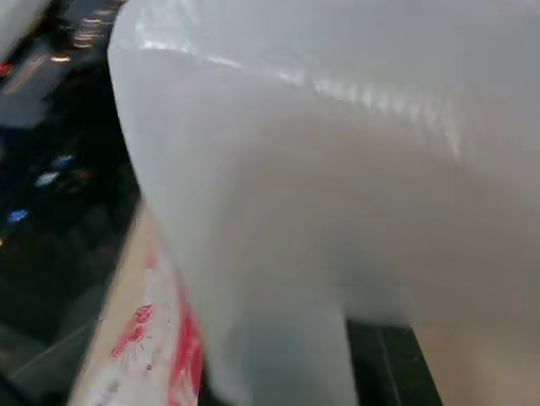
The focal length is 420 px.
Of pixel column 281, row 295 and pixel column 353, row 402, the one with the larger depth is pixel column 281, row 295.
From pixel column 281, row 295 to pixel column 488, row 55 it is 116 millimeters.
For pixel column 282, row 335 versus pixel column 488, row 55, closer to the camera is pixel column 282, row 335.
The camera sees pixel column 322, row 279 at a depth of 91 millimeters.
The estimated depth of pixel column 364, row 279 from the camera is 98 millimeters.
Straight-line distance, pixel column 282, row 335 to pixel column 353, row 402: 15 millimeters.
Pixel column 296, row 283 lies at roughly 90 millimeters from the camera.
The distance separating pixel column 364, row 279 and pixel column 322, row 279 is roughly 12 millimeters.
